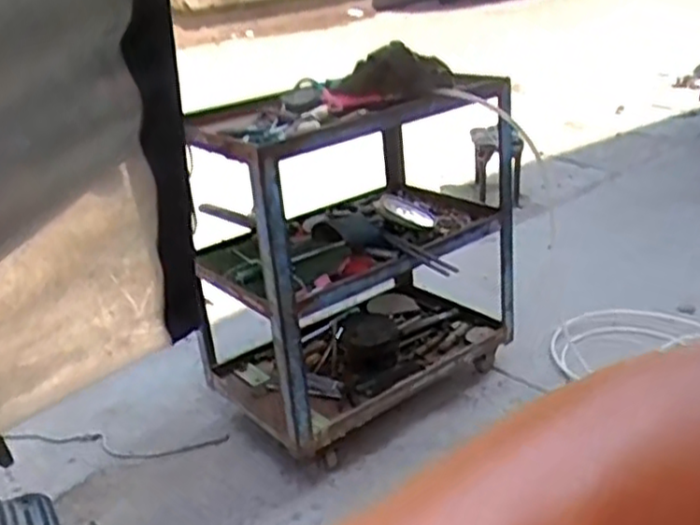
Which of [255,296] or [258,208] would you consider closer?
[258,208]

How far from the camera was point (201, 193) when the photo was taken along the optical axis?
1.73 meters

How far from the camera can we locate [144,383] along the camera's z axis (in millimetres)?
1800

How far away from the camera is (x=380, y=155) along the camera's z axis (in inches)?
72.23

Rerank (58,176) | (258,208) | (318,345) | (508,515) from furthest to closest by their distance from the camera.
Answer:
(318,345), (258,208), (58,176), (508,515)

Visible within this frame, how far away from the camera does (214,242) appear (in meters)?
1.75

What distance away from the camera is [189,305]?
303 mm

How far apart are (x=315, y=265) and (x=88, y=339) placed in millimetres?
1224

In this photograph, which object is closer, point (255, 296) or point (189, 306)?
point (189, 306)

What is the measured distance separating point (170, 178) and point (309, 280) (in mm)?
1232

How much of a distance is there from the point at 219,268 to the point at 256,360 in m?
0.34

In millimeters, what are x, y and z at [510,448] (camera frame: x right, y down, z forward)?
(47, 54, 213)

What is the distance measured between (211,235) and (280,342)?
1.588 ft

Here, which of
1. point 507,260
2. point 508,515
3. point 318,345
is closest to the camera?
point 508,515

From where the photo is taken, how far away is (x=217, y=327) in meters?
2.27

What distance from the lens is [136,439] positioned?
171.6cm

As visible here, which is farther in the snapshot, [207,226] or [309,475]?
[207,226]

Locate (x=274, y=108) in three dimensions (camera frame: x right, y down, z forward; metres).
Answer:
(-0.153, -0.311, 1.477)

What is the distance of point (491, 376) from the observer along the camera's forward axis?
1.75 meters

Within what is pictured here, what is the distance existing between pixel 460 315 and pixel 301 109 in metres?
0.68

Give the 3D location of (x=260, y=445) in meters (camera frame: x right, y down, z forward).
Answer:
(-0.202, 0.412, 1.645)

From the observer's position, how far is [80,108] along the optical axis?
0.23 meters
